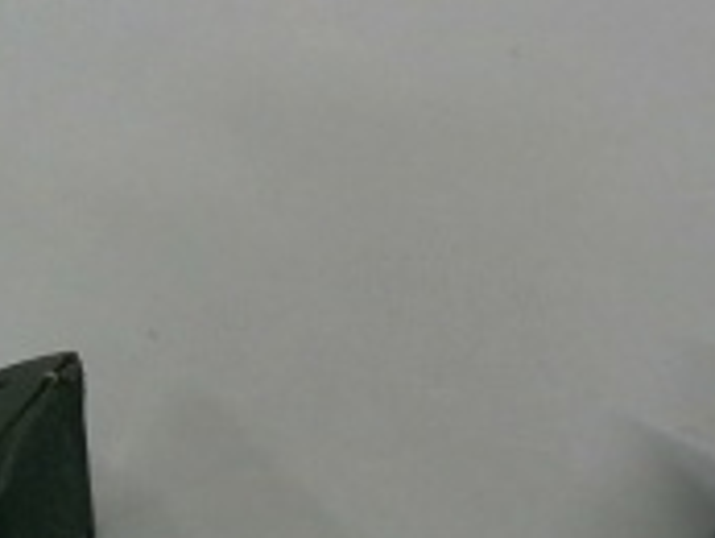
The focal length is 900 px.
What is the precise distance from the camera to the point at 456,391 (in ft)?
0.379

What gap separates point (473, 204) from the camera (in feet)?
0.434

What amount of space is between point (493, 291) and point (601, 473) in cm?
2.9

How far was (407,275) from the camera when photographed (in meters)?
0.125

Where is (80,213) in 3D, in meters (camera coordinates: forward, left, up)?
(0.129, 0.040, 0.008)

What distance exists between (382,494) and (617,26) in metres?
0.092

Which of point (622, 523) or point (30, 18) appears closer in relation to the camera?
point (622, 523)

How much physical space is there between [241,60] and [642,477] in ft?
0.289

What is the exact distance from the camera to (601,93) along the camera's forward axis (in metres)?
0.146

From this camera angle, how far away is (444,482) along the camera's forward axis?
109 millimetres

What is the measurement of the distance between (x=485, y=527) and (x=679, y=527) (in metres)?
0.024

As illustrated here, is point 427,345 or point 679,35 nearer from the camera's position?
point 427,345

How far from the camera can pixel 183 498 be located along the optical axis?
10.6 cm

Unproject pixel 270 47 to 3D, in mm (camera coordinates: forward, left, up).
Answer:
(149, 14, 35)

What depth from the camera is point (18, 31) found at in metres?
0.150

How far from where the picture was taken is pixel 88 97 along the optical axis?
0.465 feet

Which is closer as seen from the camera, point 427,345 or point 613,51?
point 427,345

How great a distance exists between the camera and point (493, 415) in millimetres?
114

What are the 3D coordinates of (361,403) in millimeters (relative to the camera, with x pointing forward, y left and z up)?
(114, -1, -17)

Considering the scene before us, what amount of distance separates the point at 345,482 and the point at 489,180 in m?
0.052

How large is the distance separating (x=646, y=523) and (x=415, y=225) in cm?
5.1
